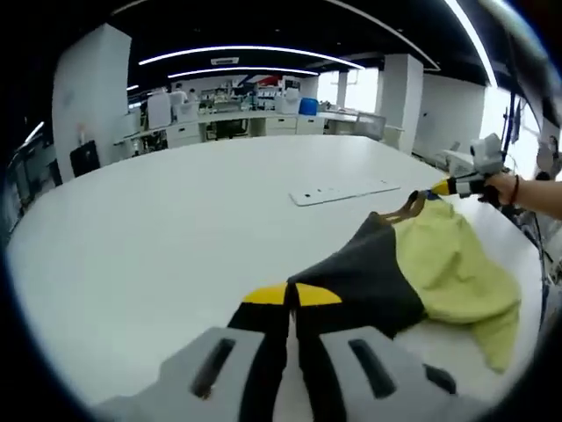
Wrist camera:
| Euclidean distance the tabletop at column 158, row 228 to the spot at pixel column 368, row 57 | 6.0 metres |
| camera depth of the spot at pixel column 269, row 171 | 0.5 metres |
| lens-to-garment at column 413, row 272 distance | 0.2 metres |
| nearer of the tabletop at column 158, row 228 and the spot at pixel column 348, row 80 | the tabletop at column 158, row 228 |
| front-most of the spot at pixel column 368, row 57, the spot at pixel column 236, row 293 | the spot at pixel column 236, row 293 |
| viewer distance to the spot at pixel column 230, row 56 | 4.2 metres |
